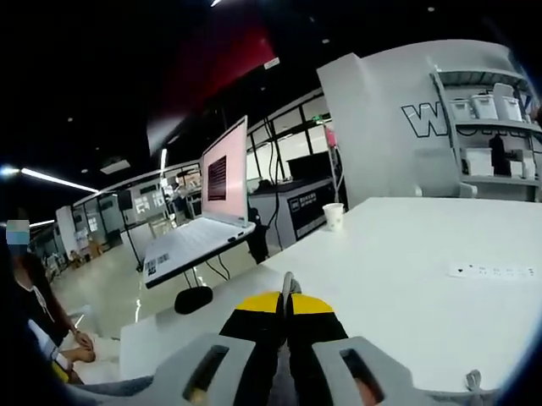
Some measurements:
Prompt: Does the black mouse at (193, 298) or the paper cup at (334, 216) sit farther from the camera? Use a full sentence.
Response: Measured from the camera, the farther of the black mouse at (193, 298) and the paper cup at (334, 216) is the paper cup.

Prompt: Estimate how far from the lens the open laptop at (222, 203) is. I need it in metres. Use a full sentence.
Response: Along the camera's viewing axis, the open laptop at (222, 203) is 0.456 m out.

Prompt: Using depth, how far is the black mouse at (193, 298) from the open laptop at (222, 203), in metres? Use a full sentence.
Response: In the real scene, the black mouse at (193, 298) and the open laptop at (222, 203) are separated by 0.252 m, point to point.

Prompt: What's the depth to the surface at (341, 161), in metres? Use a full sentence.
Response: The camera sees the surface at (341, 161) at a depth of 2.431 m.

Prompt: How far is the paper cup at (334, 216) from the surface at (313, 289), in metres? Use a full sentence.
Response: The vector from the paper cup at (334, 216) to the surface at (313, 289) has a length of 0.310 m.

